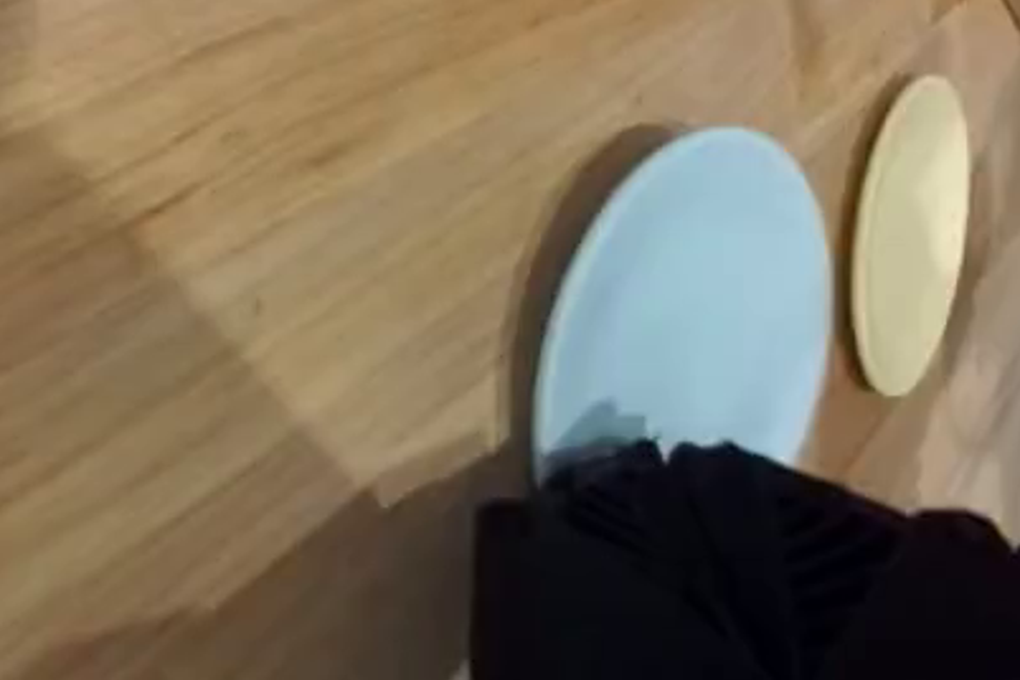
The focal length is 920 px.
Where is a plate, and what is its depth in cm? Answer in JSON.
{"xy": [919, 173], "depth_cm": 33.8}
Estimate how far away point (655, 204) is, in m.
0.198
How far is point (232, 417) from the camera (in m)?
0.137
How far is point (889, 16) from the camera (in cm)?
30.6
